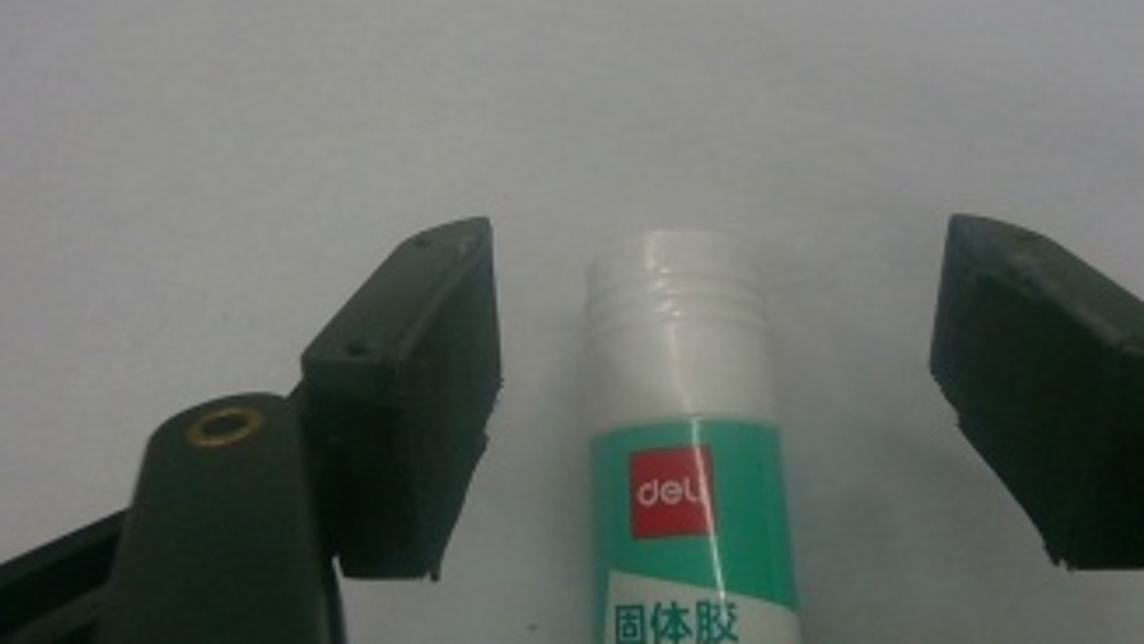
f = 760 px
In this image, is the ribbed white cap narrower than 40 millimeters? (Y/N)
Answer:
Y
Give an estimate of the distance between the glue stick near 694,582 and the ribbed white cap near 676,320. Give it in millimeters.
Answer:
My estimate is 31 millimeters.
